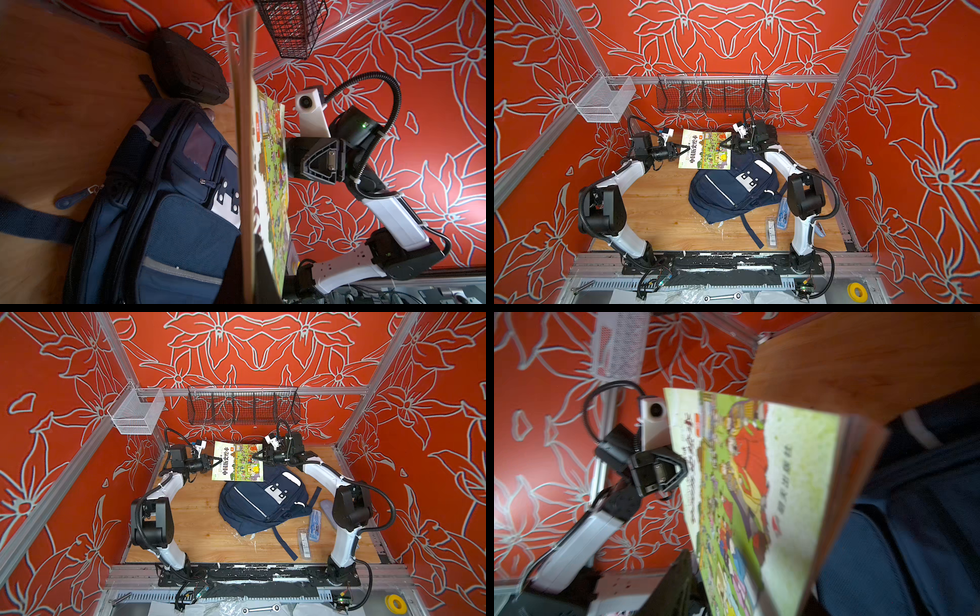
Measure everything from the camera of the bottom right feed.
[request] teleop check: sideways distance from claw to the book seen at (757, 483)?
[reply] Right 0.4 inches.
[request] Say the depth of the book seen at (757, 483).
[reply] 2.7 inches.
